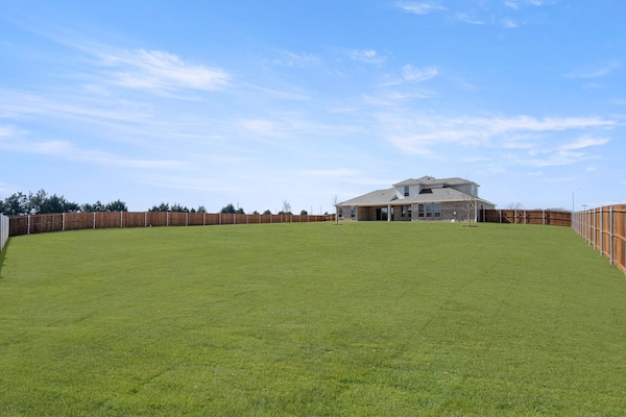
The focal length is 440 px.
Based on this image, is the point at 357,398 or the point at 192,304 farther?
the point at 192,304

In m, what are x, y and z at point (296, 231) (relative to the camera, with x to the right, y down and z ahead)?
(-0.89, 1.30, 24.03)

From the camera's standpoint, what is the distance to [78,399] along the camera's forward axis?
140 inches

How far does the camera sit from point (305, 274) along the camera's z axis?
9.81 metres

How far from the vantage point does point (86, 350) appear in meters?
4.68

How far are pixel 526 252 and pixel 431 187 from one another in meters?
33.2

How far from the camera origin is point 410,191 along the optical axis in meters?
46.9

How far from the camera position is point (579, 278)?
10.0 metres

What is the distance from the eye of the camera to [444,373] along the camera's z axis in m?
4.20

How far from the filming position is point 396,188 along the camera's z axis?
159 ft

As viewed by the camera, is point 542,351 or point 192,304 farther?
point 192,304

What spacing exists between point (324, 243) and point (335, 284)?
8.78 metres

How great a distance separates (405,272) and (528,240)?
11726 mm

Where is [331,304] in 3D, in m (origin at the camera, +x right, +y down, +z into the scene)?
(0.29, 1.55, 6.96)

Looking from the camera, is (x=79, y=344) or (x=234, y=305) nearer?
(x=79, y=344)

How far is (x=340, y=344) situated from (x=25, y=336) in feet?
12.3

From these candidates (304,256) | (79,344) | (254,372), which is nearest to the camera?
(254,372)

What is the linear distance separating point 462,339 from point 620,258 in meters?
8.65

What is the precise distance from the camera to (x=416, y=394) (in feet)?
12.3

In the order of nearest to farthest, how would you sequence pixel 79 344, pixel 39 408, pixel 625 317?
1. pixel 39 408
2. pixel 79 344
3. pixel 625 317

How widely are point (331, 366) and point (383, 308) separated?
2640 mm

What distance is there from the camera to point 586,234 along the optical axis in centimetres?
1906

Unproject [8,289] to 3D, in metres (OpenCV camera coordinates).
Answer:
(-5.83, 1.55, 8.30)
